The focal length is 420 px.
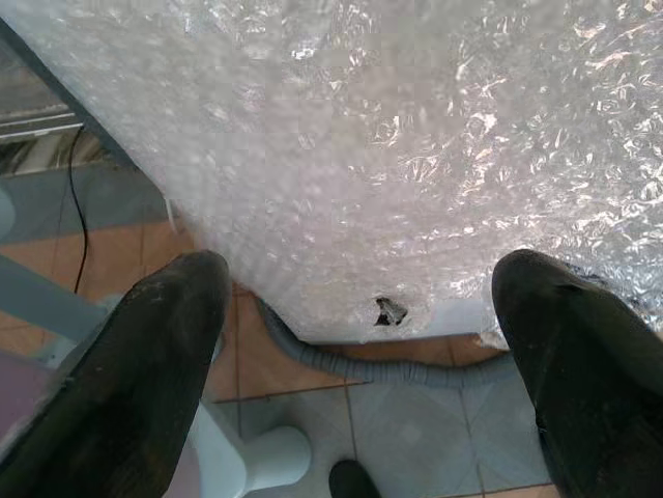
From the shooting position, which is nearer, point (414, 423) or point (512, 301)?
point (512, 301)

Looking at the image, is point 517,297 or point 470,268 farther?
point 470,268

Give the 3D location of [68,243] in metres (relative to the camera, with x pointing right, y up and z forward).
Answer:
(-0.550, 0.010, 0.863)

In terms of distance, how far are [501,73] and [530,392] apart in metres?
0.080

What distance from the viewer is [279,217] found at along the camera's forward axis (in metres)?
0.167

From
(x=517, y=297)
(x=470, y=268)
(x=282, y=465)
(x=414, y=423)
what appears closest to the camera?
(x=517, y=297)

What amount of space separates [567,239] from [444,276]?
0.051m

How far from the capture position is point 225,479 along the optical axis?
40.3 cm

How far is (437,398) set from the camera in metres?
0.694

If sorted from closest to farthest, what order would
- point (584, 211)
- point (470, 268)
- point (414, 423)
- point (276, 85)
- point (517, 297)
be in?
point (517, 297) → point (276, 85) → point (584, 211) → point (470, 268) → point (414, 423)

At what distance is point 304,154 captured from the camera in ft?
0.446

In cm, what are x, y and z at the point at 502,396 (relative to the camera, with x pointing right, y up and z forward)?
(27.6, -24.4, 68.5)

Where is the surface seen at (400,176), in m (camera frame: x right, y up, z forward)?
(0.022, 0.024, 0.140)

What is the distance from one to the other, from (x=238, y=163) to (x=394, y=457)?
25.74 inches

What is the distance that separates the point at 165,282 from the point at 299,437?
2.181ft

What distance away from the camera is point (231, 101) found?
0.398ft

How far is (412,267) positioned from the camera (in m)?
0.185

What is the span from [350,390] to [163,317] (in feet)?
2.253

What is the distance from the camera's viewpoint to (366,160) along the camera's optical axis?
135mm

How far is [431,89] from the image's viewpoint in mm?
115

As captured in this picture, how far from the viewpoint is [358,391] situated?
0.710 metres

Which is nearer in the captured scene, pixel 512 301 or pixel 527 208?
pixel 512 301

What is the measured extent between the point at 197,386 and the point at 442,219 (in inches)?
4.21
